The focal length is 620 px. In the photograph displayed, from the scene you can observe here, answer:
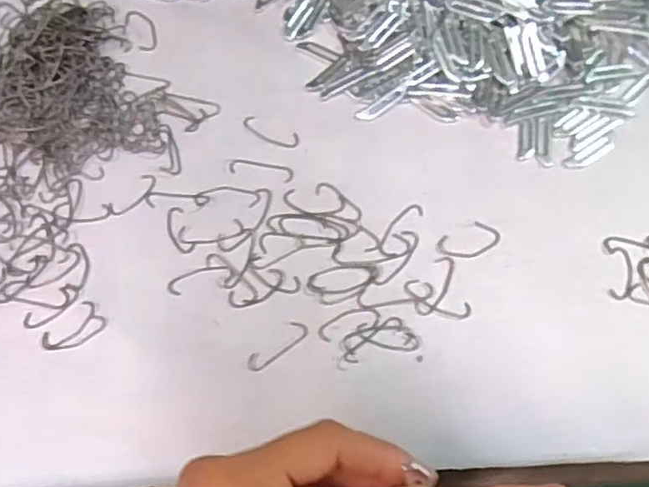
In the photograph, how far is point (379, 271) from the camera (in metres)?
0.38

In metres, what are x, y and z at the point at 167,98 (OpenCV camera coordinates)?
(-0.109, -0.099, 0.425)

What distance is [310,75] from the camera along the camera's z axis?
0.43 meters

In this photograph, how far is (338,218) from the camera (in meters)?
0.40

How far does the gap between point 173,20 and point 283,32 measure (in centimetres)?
8.1

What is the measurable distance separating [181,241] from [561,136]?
0.26 meters

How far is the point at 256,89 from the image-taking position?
430 mm

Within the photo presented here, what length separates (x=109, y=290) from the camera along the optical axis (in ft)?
1.22

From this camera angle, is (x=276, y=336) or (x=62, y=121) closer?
(x=276, y=336)

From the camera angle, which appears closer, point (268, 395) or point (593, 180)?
point (268, 395)

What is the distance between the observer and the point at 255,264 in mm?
384

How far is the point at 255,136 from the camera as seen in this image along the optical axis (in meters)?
0.42

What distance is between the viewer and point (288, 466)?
0.21 m

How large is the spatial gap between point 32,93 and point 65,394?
0.20 m

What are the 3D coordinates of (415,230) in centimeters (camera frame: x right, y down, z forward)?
(5.6, -0.8, 39.4)

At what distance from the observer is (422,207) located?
40.0 cm

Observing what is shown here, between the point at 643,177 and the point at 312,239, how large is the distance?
0.21 metres

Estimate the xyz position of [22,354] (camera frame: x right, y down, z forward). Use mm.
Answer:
(-177, 65, 350)

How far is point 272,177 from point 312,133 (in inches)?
1.63

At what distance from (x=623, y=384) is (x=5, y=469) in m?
0.35

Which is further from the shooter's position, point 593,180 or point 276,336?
point 593,180
